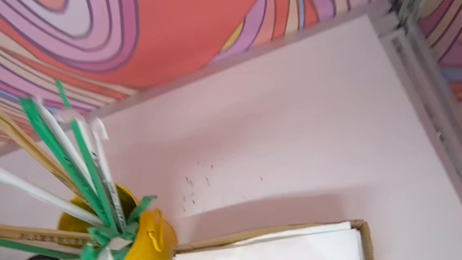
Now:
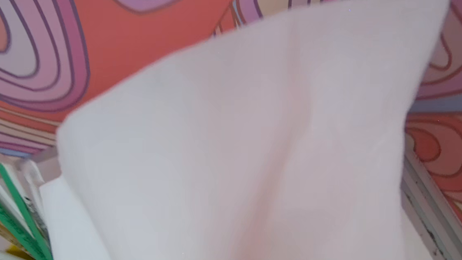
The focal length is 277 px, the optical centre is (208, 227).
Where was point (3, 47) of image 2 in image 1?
[61, 6]
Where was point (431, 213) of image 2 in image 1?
out of view
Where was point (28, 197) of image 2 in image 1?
[94, 152]
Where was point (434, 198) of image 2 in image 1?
out of view
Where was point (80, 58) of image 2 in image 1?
[131, 18]
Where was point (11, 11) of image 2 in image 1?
out of view
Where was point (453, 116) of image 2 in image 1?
out of view
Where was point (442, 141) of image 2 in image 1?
out of view
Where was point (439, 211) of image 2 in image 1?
out of view
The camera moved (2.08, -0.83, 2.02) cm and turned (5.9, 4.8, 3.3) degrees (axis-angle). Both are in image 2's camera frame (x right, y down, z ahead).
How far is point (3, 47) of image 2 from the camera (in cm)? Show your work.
Match in image 1: (61, 6)
Lens distortion: small, but non-square pixels can throw off triangulation
Depth by eye ~ 34.3 cm
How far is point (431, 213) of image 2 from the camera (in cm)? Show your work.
Match in image 1: out of view, so can't triangulate
Depth by eye ~ 35.4 cm
